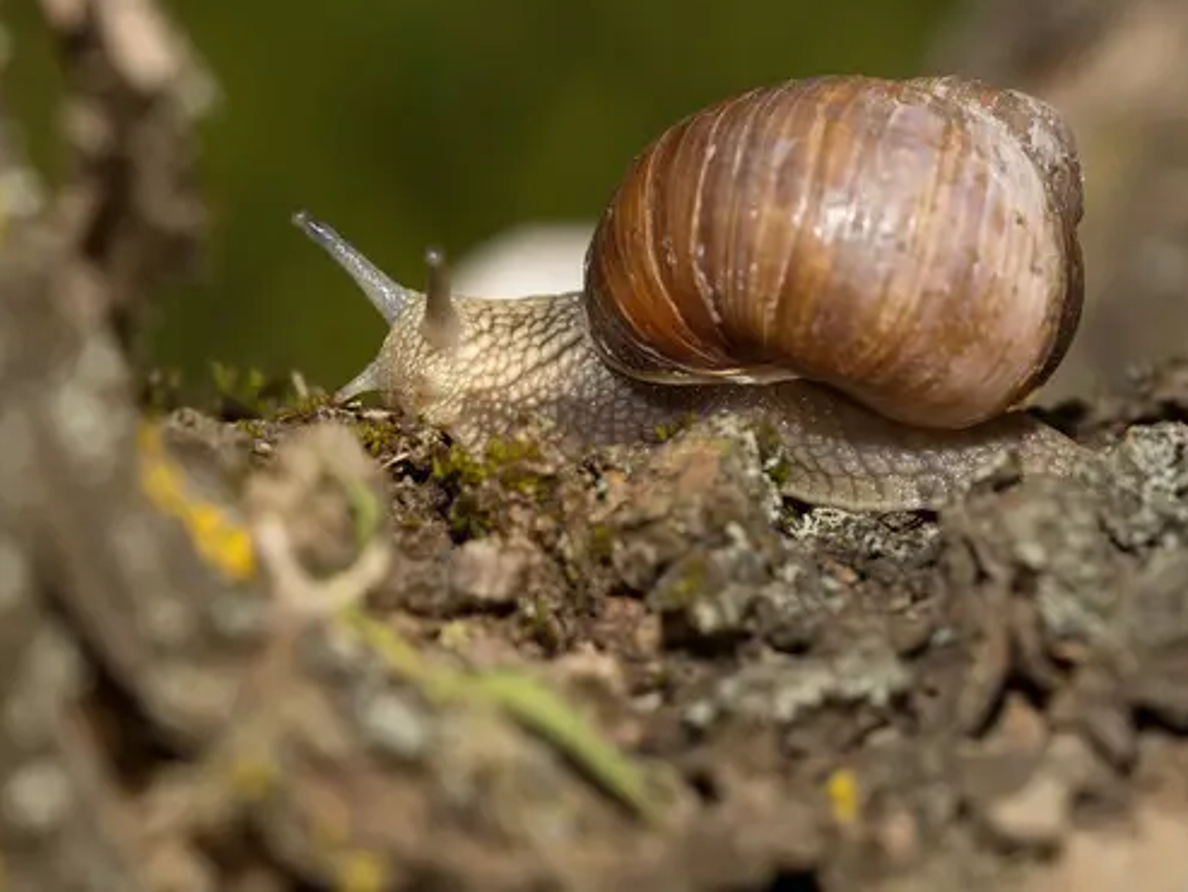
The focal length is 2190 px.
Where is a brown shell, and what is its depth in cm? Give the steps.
Position in the image: (851, 247)
Opposite edges: (591, 256), (1073, 237)
Span in pixels = √((1073 - 591)² + (256 - 237)²) = 482 px
True span ≈ 4.0 cm
Depth = focal length × true span / span in pixels = 2190 × 4.0 / 482 = 18.2 cm
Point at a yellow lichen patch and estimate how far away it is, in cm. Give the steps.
Position in the image: (193, 509)
Opposite edges: (140, 427), (249, 577)
Span in pixels = √((249 - 140)² + (577 - 427)²) = 185 px
True span ≈ 1.2 cm
Depth = focal length × true span / span in pixels = 2190 × 1.2 / 185 = 14.2 cm
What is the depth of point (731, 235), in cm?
18.1
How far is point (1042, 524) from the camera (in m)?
0.15
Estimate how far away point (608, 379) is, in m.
0.20
